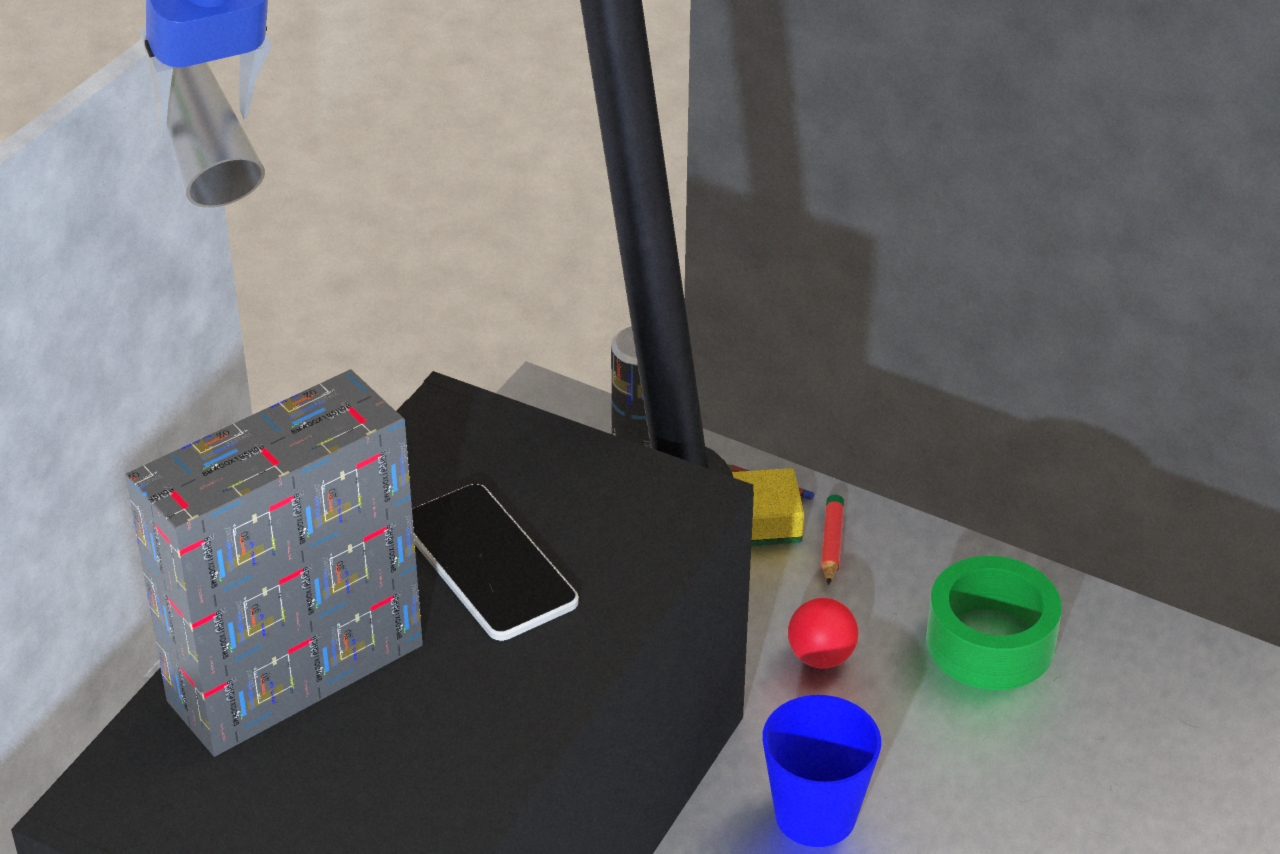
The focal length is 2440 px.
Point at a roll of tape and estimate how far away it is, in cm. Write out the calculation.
Pixel: (985, 650)
Edges: (929, 614), (1057, 630)
Span in pixels = sqrt((1057 - 929)^2 + (630 - 614)^2) = 129 px
Physical span: about 10.2 cm
Depth = focal length * physical span / span in pixels = 2440 * 10.2 / 129 = 192.9 cm
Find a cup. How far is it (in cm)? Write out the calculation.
Pixel: (209, 140)
Edges: (172, 145), (239, 123)
Span in pixels = sqrt((239 - 172)^2 + (145 - 123)^2) = 71 px
Physical span: about 5.6 cm
Depth = focal length * physical span / span in pixels = 2440 * 5.6 / 71 = 192.5 cm
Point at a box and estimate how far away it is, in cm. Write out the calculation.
Pixel: (279, 558)
Edges: (153, 623), (410, 503)
Span in pixels = sqrt((410 - 153)^2 + (623 - 503)^2) = 284 px
Physical span: about 17.9 cm
Depth = focal length * physical span / span in pixels = 2440 * 17.9 / 284 = 153.8 cm
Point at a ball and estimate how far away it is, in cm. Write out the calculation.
Pixel: (823, 633)
Edges: (788, 633), (858, 633)
Span in pixels = 858 - 788 = 70 px
Physical span: about 5.6 cm
Depth = focal length * physical span / span in pixels = 2440 * 5.6 / 70 = 195.2 cm
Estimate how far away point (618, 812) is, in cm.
172.3
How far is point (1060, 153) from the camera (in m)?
2.225
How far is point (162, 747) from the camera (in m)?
1.586
